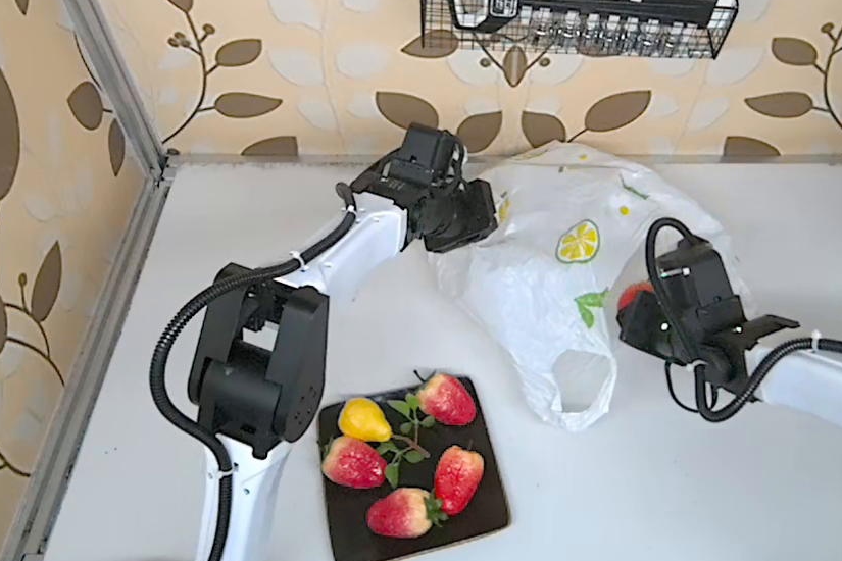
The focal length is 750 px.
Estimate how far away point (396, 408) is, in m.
0.894
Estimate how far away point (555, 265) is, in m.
0.900
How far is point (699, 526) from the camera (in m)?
0.867
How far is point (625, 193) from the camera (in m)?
0.973
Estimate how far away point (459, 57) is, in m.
1.125
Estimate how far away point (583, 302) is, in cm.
89.4
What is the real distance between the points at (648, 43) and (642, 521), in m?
0.562
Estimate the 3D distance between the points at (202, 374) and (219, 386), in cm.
1.8
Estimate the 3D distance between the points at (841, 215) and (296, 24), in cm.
88.2
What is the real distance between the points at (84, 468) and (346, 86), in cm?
63.5
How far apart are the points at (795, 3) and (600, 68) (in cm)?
27.9
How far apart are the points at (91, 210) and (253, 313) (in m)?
0.596
